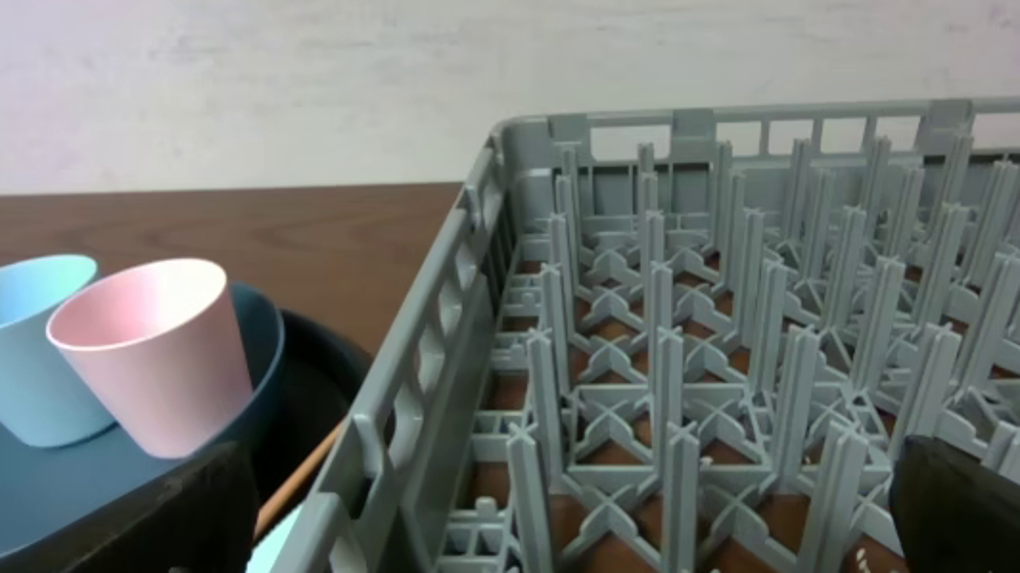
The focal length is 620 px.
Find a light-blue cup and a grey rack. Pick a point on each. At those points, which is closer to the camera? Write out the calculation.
Light-blue cup: at (25, 384), depth ≈ 30.5 cm
Grey rack: at (706, 313), depth ≈ 38.5 cm
Depths: 30.5 < 38.5
Closer: light-blue cup
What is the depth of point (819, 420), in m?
0.29
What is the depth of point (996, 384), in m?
0.31
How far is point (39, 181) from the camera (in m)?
0.67
